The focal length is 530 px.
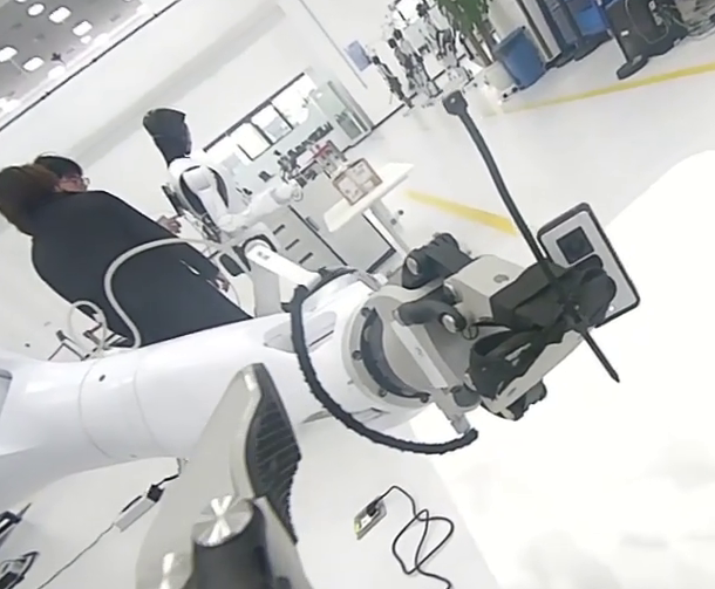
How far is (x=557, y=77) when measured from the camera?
471.3 cm

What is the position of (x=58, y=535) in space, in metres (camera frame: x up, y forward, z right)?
(-1.638, 4.210, -1.862)

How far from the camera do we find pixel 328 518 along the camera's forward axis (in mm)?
2000

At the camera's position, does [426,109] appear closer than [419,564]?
No

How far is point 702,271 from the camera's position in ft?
1.585

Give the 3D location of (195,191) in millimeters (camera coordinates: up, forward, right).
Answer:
(493, 2990, -722)

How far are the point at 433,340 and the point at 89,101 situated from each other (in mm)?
7089

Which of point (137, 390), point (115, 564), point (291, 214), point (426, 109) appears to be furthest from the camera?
point (426, 109)

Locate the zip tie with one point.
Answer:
(498, 182)

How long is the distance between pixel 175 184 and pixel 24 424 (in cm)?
274.9

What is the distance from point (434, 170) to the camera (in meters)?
4.953

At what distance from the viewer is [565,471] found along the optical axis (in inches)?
17.00

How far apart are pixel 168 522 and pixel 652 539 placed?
0.355 meters

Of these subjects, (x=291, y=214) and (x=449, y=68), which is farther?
(x=449, y=68)

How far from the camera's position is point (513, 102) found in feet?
16.889

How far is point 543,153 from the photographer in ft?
11.309

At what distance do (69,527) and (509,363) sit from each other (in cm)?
461.1

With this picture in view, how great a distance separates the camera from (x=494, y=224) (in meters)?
3.076
